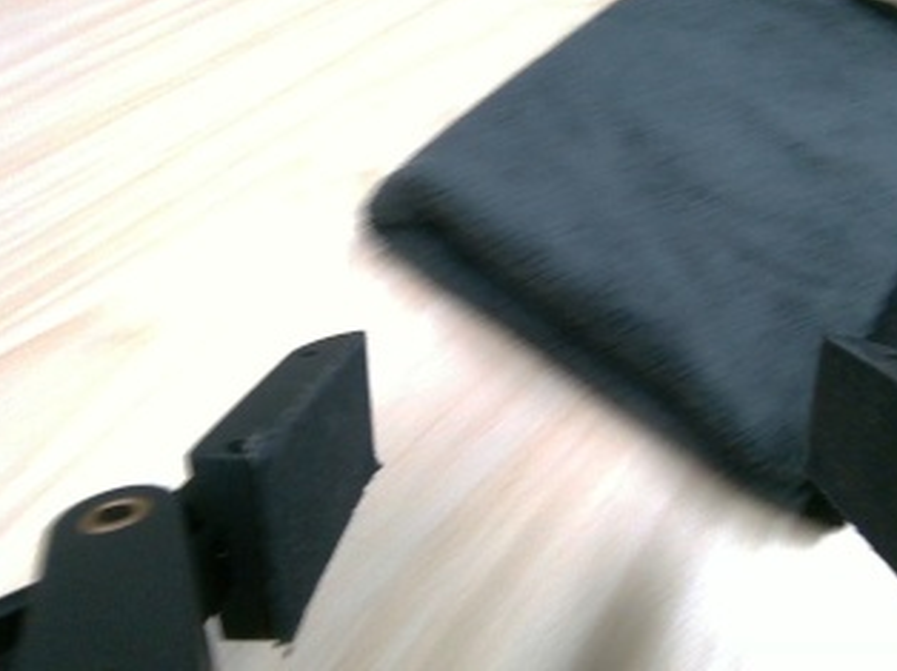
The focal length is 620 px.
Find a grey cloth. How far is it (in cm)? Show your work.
Location: (672, 207)
Opposite edges: (501, 90), (895, 287)
Apparent span = √((895 - 501)² + (287 - 90)²) = 441 px
Physical span ≈ 13.5 cm
Distance from the camera = focal length · physical span / apparent span = 620 · 13.5 / 441 = 19.0 cm
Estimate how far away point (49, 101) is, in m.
0.210
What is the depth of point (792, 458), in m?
0.147
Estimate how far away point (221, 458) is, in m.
0.065
